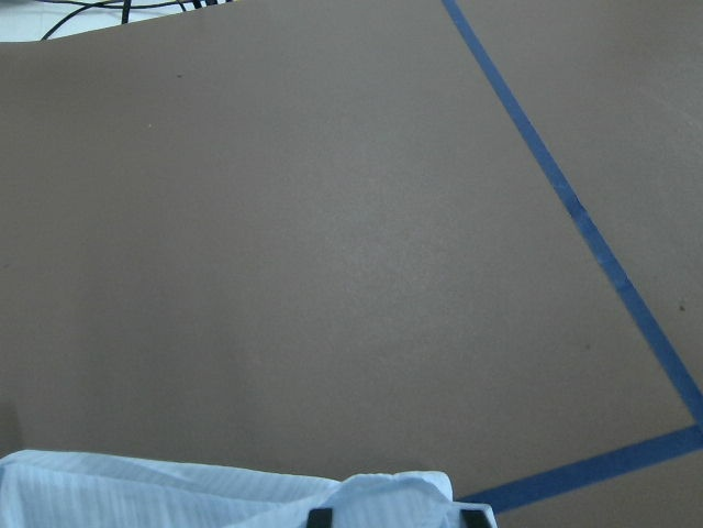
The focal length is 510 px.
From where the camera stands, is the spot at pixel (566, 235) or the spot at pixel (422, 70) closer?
The closer one is the spot at pixel (566, 235).
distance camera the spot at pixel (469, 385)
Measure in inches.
The camera is 9.6 inches from the spot at pixel (469, 385).
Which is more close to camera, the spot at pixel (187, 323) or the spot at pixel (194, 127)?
The spot at pixel (187, 323) is closer to the camera.
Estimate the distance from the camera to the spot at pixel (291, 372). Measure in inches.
Around 9.9 inches.
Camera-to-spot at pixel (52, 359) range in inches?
Roughly 10.3 inches from the viewpoint.
